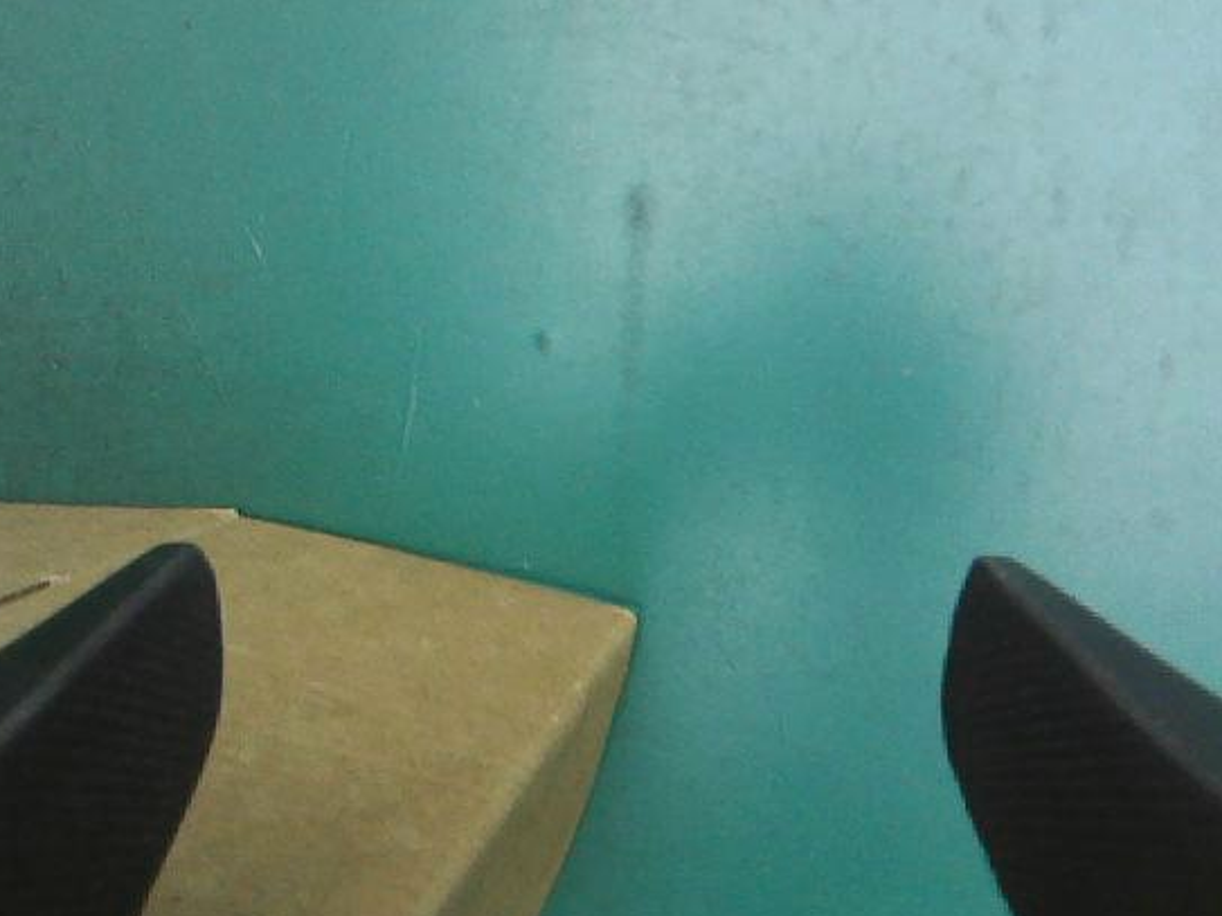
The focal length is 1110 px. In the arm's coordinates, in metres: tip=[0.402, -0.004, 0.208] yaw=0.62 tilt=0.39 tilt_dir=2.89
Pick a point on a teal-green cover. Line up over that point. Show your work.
Teal-green cover: at (755, 187)
Where the gripper would land: (724, 445)
Offset right in the image ≈ 0.005 m
Offset up in the image ≈ 0.057 m
Image right, in the arm's axes = (cos(yaw), sin(yaw)) = (cos(0.62), sin(0.62)) = (0.814, 0.581)
Image up, in the arm's axes = (-sin(yaw), cos(yaw)) = (-0.581, 0.814)
Move = offset right * image right + offset up * image up = 0.005 * (0.814, 0.581) + 0.057 * (-0.581, 0.814) = (-0.029, 0.049) m
New position = tip + move = (0.402, -0.004) + (-0.029, 0.049) = (0.373, 0.045) m
Length of the move = sqrt((-0.029)^2 + 0.049^2) = 0.057 m
Already lined up (within 0.02 m)? 0.057 >= 0.02, so no
